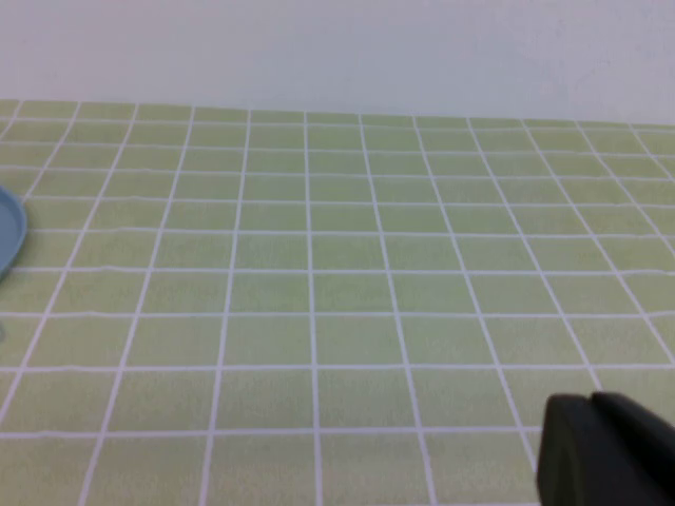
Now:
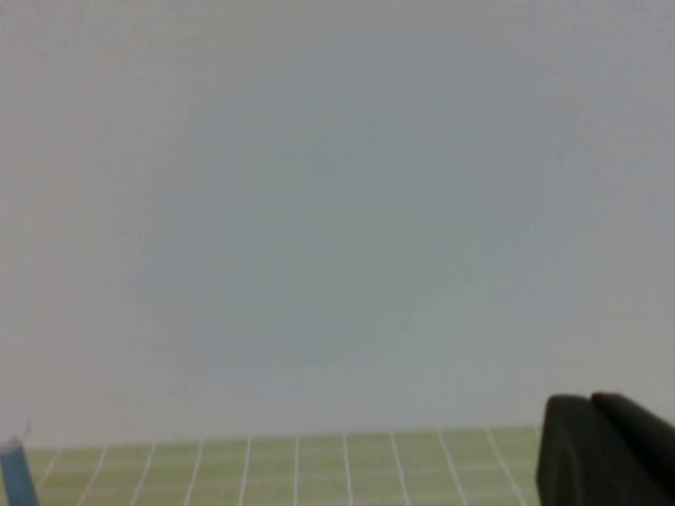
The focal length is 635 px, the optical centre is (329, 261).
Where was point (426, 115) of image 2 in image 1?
out of view
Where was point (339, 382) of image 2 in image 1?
[302, 35]
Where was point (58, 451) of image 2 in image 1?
out of view
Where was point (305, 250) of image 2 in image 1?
out of view
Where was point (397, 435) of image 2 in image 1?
[363, 109]
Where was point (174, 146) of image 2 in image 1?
out of view
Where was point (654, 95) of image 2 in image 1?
out of view
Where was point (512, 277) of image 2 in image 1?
out of view
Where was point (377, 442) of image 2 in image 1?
[340, 113]
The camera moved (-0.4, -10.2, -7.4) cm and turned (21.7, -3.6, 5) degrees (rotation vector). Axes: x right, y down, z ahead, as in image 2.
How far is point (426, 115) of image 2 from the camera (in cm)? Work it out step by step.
Same point in image 1: out of view, so can't triangulate
Depth ≈ 57.6 cm
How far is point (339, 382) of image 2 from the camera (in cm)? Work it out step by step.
Same point in image 1: (302, 35)
Lens distortion: small
Without the rotation = (302, 35) rotated by (-21.7, 3.6, -5) degrees = (334, 286)
Parallax in y = 286 − 382 = -96 px
Pixels from centre = 286 − 261 = 25 px
Depth = (focal length × move down − pixels from centre × move ahead) ÷ parallax = (635 × (-10.2) − 25 × (-7.4)) ÷ (-96) = (-6477 − (-185)) ÷ (-96) = -6292 ÷ (-96) = 65.5 cm
